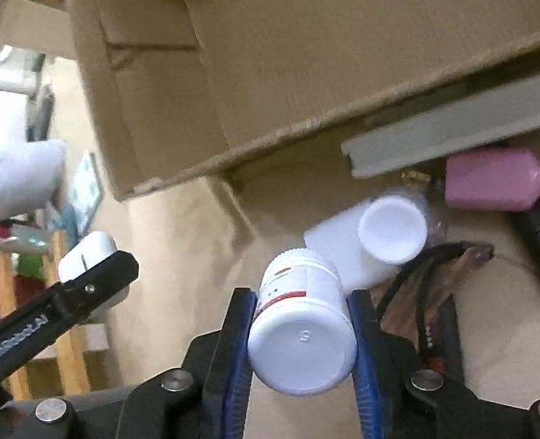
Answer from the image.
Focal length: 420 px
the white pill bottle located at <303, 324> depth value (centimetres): 9.2
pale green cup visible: No
